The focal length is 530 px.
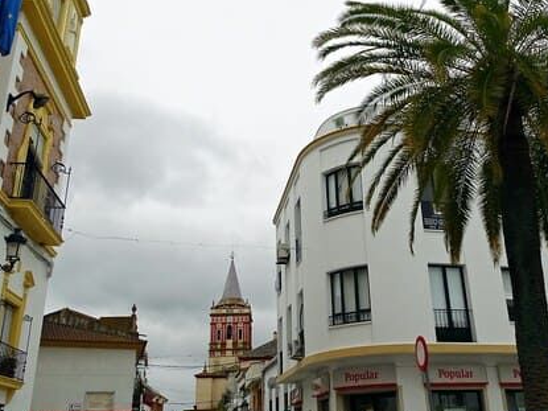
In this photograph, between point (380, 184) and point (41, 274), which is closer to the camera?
point (41, 274)

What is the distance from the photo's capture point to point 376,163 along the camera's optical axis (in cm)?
2120

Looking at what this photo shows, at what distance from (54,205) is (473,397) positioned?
1505 centimetres

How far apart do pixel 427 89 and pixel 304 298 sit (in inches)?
490

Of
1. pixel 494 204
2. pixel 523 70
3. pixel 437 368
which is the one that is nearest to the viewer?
pixel 523 70

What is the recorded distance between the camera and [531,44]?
10069 mm

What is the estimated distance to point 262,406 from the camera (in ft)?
125

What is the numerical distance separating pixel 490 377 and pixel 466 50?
43.7 feet

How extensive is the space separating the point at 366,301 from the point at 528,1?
467 inches

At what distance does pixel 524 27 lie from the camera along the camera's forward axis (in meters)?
9.51

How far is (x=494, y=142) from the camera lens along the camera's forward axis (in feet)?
31.5

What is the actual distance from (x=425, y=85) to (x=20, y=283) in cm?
1019

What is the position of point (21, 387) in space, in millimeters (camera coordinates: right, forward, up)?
(-5967, 12962, -4329)

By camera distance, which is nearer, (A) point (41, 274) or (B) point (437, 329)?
(A) point (41, 274)

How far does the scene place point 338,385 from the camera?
19.2m

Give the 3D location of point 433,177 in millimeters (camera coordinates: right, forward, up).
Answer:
(3940, 12929, 682)

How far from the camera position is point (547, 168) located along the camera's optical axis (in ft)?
39.3

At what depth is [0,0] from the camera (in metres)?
9.75

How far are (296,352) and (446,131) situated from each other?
45.9ft

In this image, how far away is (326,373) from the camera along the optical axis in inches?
788

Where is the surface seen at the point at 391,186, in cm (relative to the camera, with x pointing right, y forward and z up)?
(273, 1223, 43)

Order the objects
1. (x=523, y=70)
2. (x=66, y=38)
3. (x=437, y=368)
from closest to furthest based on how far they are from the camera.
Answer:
(x=523, y=70)
(x=66, y=38)
(x=437, y=368)
